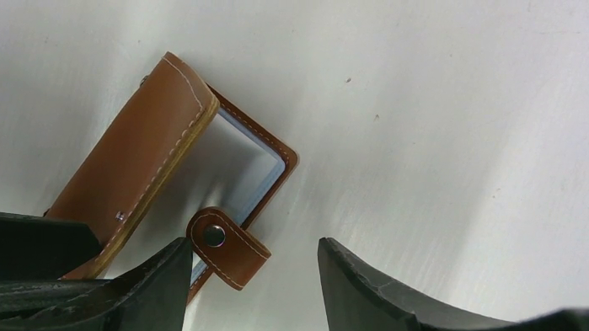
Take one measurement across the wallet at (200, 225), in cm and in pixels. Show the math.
Actual size ≈ 8.2 cm
Edges: (94, 148), (259, 269)
Size in pixels = √((259 − 94)² + (269 − 148)²) = 205 px
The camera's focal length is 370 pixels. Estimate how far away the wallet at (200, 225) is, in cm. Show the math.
Depth = focal length × actual size ÷ size in pixels = 370 × 8.2 ÷ 205 = 14.8 cm
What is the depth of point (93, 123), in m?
0.16
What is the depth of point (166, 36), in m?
0.16
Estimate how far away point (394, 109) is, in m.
0.16
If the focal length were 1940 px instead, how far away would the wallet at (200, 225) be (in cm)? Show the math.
Depth = focal length × actual size ÷ size in pixels = 1940 × 8.2 ÷ 205 = 77.6 cm
